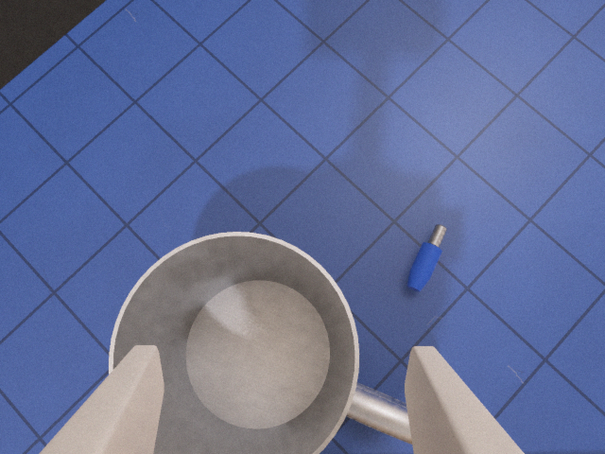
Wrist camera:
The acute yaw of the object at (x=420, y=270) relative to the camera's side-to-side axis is 63°.
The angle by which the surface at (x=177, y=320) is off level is 83°.
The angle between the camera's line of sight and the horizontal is 77°.
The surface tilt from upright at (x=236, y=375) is 90°.
